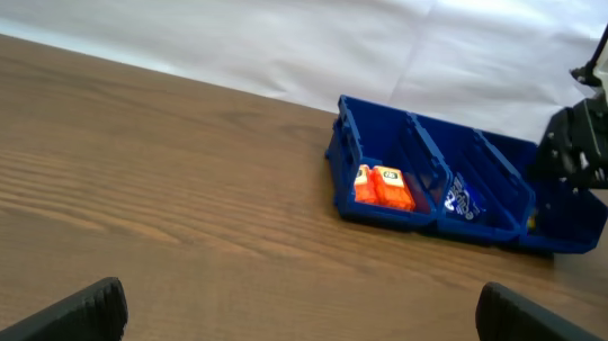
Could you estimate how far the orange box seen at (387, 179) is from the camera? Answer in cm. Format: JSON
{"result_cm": 41.7}
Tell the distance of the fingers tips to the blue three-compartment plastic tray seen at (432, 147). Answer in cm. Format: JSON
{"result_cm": 35.3}
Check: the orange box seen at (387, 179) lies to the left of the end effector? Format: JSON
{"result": false}
